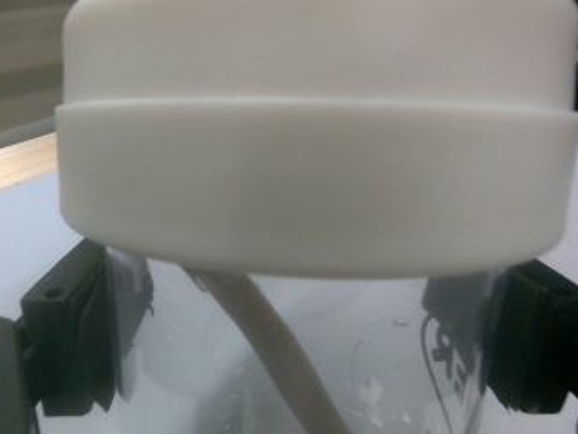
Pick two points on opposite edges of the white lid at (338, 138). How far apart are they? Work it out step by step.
Physical size ≈ 7.6 cm
Edges: (58, 138), (577, 138)
Size in the image = 577 - 58 = 519 px
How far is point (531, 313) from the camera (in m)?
0.07
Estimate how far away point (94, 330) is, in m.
0.07
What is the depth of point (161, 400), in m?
0.07
